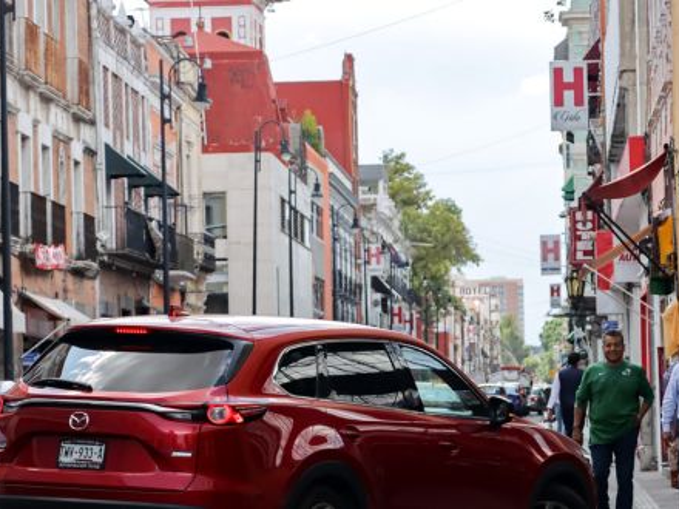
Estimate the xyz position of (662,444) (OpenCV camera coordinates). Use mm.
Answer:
(4478, 2640, 30272)

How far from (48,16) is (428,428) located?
3475 cm

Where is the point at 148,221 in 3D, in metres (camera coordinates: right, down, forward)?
(-4.81, -0.84, 55.43)

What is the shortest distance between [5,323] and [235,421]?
76.8ft

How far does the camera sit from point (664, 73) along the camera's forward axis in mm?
30115

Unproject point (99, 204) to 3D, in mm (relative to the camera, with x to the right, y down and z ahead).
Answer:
(-5494, -1149, 50315)

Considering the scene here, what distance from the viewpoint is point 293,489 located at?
11398 millimetres

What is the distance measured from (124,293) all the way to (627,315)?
1293 cm

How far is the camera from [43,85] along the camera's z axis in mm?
45013

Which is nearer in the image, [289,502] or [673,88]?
[289,502]

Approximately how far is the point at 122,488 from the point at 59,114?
3635cm

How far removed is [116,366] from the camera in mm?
11762

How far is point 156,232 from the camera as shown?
5639 centimetres

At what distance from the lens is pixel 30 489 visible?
11537mm

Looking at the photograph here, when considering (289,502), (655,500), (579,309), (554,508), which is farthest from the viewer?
(579,309)

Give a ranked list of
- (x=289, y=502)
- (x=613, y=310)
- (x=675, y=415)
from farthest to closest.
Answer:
(x=613, y=310) > (x=675, y=415) > (x=289, y=502)

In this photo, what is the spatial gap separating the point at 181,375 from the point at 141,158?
4588 centimetres

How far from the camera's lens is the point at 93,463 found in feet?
37.4

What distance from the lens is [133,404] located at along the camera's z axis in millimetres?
11353

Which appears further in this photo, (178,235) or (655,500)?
(178,235)

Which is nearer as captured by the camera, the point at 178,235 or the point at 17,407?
the point at 17,407

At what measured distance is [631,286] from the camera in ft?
145

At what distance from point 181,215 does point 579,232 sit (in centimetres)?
1481
